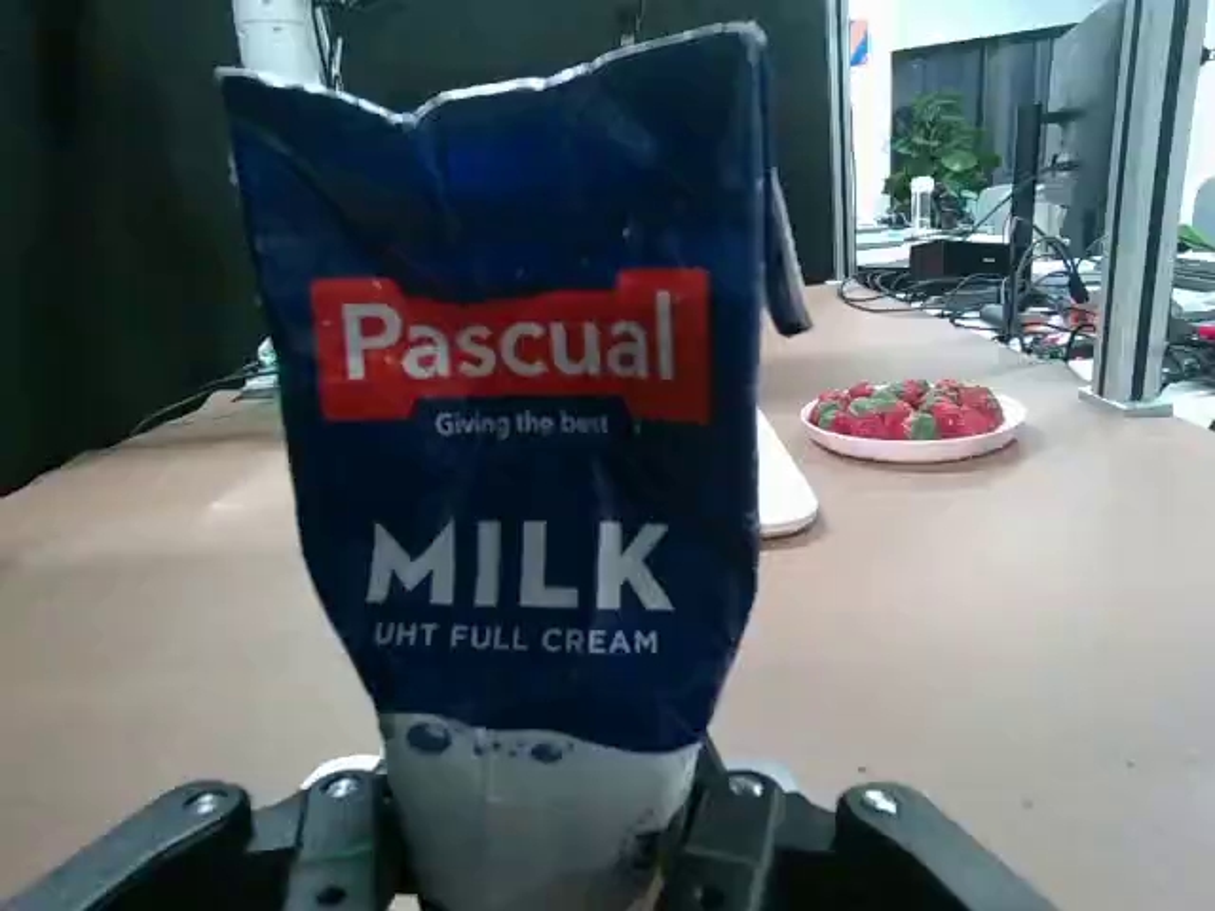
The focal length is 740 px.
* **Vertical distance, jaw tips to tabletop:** 5 inches.
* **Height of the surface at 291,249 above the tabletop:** 8 inches.
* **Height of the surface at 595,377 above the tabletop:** 8 inches.
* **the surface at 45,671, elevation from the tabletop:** 0 inches.
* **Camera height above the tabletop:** 8 inches.
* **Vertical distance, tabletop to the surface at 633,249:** 8 inches.
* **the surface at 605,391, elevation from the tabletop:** 8 inches.
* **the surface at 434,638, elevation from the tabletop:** 6 inches.
